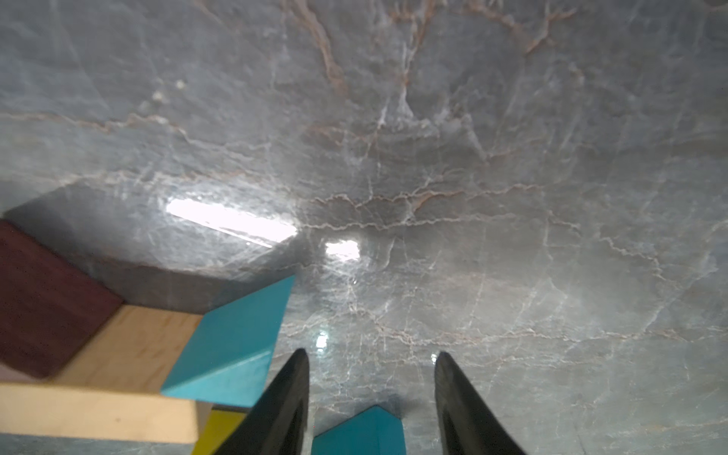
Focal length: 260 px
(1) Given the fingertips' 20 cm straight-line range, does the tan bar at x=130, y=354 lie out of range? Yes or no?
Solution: no
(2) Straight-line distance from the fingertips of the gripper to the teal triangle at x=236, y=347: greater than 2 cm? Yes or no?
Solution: yes
